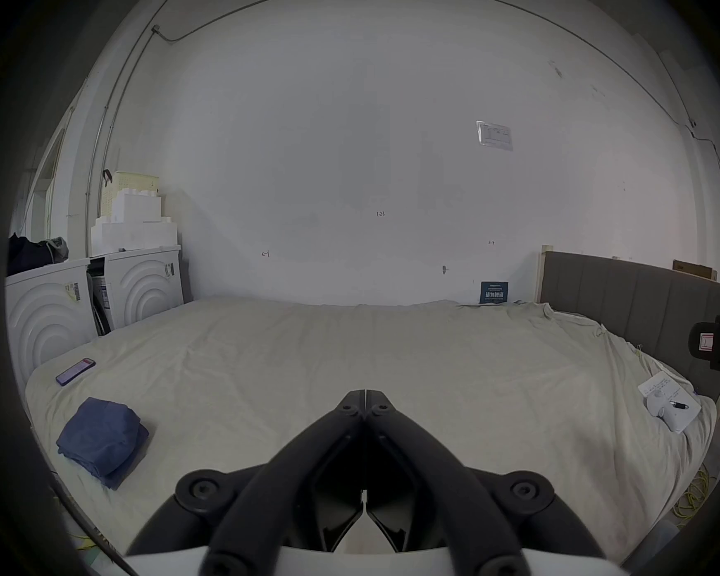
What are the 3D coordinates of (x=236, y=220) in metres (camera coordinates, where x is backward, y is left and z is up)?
(-1.229, 0.733, 0.402)

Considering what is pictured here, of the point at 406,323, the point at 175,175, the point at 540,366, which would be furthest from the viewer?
the point at 175,175

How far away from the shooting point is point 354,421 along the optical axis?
0.082m

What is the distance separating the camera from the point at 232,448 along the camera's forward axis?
0.932ft

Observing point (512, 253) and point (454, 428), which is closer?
point (454, 428)

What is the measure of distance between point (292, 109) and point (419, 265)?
116.1cm

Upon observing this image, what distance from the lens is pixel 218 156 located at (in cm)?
115.9

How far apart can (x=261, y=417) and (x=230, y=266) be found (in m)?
1.157

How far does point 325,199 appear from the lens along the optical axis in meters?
1.168

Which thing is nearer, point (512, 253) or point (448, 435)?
point (448, 435)

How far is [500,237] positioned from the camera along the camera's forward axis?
1.120 m

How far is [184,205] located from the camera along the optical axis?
4.066 ft

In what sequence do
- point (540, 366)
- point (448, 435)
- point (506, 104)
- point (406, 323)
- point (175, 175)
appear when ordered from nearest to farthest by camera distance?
point (448, 435)
point (540, 366)
point (406, 323)
point (506, 104)
point (175, 175)

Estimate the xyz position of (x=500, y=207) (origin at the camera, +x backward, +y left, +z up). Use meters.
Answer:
(-1.087, -0.770, 0.446)

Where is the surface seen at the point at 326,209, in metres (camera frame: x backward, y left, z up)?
(-1.177, 0.175, 0.412)

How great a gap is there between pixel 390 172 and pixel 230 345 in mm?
1063

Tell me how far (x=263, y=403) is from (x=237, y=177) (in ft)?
4.253

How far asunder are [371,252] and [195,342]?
0.900 meters

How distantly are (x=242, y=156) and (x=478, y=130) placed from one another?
4.514 ft

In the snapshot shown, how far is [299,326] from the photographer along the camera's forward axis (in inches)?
32.82

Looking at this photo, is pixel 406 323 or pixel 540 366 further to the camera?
pixel 406 323

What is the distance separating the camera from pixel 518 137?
984mm

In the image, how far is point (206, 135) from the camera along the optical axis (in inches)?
44.52
